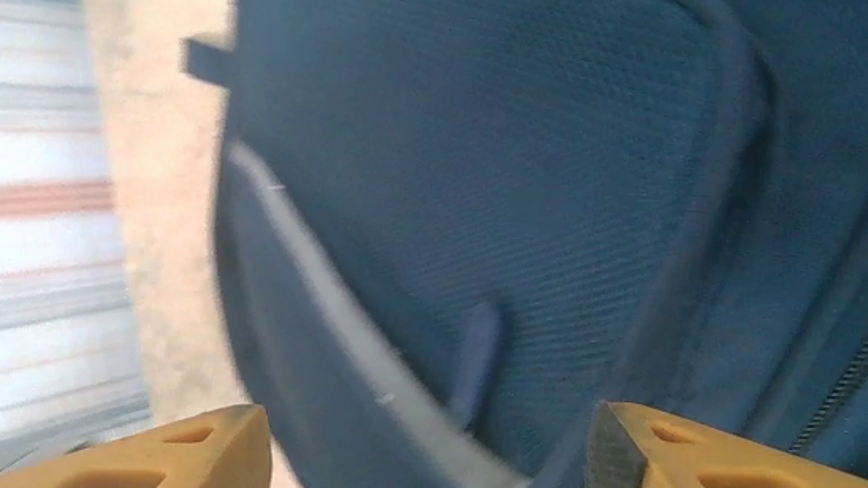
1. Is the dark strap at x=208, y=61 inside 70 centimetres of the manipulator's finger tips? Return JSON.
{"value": true}
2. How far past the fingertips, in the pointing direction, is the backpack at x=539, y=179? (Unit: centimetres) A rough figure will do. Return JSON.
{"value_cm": 7}
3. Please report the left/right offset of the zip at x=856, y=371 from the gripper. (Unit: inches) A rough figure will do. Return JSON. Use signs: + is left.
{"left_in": -3}
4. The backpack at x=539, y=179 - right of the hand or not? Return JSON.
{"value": true}
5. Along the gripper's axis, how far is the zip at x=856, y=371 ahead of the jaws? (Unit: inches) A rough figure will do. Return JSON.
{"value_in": 1}
